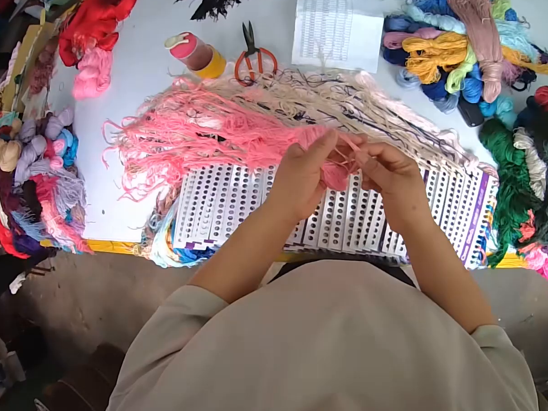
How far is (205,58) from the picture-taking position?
0.613 metres

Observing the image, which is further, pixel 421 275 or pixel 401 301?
pixel 421 275

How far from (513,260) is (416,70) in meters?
0.576

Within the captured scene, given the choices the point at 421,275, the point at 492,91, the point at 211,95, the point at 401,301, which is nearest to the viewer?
the point at 401,301

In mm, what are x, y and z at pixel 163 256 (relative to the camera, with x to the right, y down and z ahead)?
(-314, 133, 733)

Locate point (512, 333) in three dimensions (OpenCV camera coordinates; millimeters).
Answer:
(1601, 839, 1217)

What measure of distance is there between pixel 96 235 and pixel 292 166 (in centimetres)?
90.0

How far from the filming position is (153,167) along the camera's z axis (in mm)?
767

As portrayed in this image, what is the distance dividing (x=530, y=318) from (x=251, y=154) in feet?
6.529

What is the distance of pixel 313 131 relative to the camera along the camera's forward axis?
1.131 ft

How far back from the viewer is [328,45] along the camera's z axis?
0.606m

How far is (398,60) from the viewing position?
0.573 m

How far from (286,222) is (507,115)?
62.3cm

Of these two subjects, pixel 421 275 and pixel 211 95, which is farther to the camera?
pixel 211 95

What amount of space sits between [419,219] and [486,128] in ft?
1.560

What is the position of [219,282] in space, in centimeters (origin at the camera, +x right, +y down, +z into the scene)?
(-7.3, 9.7, 34.6)

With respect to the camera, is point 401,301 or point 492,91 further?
point 492,91

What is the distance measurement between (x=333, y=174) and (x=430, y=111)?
0.419 metres

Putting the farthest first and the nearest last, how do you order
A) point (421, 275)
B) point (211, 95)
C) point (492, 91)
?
point (211, 95)
point (492, 91)
point (421, 275)

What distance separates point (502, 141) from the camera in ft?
1.553

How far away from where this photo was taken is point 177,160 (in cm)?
73.9

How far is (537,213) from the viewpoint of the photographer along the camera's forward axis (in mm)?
437

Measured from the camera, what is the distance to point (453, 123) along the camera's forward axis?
56.9 cm
